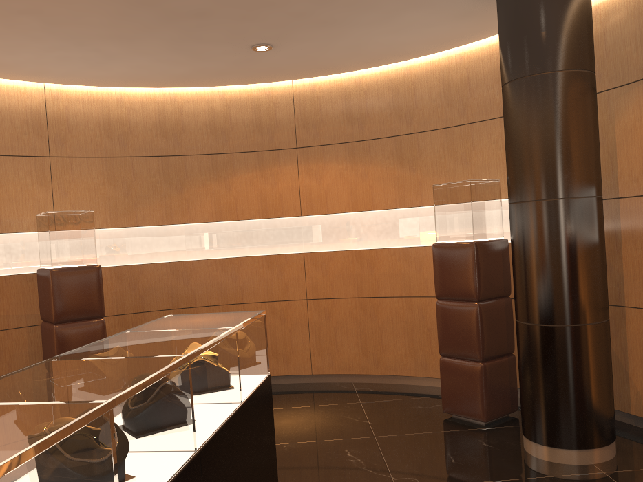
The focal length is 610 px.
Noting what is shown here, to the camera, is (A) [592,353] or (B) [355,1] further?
(B) [355,1]

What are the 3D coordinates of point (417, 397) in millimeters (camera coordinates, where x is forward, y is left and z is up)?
(5906, -928, -1518)

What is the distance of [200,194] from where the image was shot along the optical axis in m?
6.67

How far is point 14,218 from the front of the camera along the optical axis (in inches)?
230

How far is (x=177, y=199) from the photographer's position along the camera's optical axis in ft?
21.7

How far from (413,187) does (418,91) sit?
963 millimetres

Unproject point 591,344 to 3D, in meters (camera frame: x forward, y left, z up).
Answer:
(4.06, -1.78, -0.68)

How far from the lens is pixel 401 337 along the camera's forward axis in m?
6.38

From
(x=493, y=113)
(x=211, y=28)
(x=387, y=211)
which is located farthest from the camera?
(x=387, y=211)

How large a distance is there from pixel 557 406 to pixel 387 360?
2513mm

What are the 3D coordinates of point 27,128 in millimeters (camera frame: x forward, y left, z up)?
(5951, 2890, 1102)

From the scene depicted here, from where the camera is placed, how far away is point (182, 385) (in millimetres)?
2205

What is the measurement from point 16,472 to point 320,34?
4503 millimetres

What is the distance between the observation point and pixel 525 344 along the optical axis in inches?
168

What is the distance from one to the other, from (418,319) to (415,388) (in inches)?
27.9

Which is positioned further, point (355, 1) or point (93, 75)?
point (93, 75)

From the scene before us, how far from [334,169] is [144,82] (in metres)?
2.16

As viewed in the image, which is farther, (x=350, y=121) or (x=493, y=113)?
(x=350, y=121)

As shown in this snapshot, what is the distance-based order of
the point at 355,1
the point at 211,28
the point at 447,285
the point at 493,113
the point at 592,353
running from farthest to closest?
the point at 493,113, the point at 447,285, the point at 211,28, the point at 355,1, the point at 592,353

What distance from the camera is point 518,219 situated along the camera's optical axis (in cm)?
425

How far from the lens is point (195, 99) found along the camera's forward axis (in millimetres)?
6658

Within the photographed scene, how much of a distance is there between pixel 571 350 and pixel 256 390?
85.5 inches

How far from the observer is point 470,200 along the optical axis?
4.95 meters
